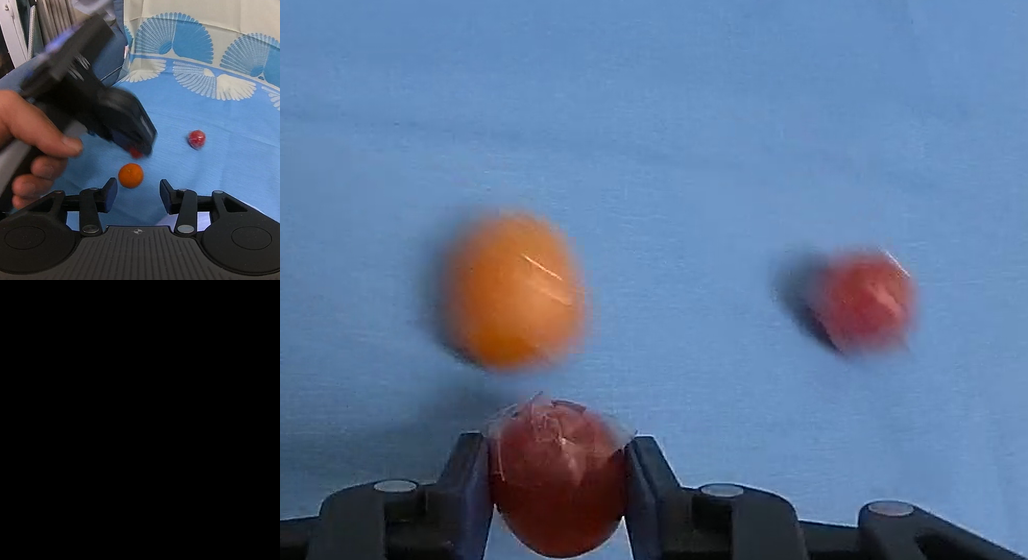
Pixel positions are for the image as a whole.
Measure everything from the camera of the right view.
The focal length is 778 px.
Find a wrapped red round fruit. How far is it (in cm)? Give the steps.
Location: (865, 301)
Opposite edges: (861, 251), (861, 353)
Span in the image = 353 - 251 = 102 px
True span ~ 3.2 cm
Depth = focal length * true span / span in the image = 778 * 3.2 / 102 = 24.4 cm
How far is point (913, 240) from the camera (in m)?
0.263
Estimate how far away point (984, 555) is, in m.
0.080
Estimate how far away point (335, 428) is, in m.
0.196
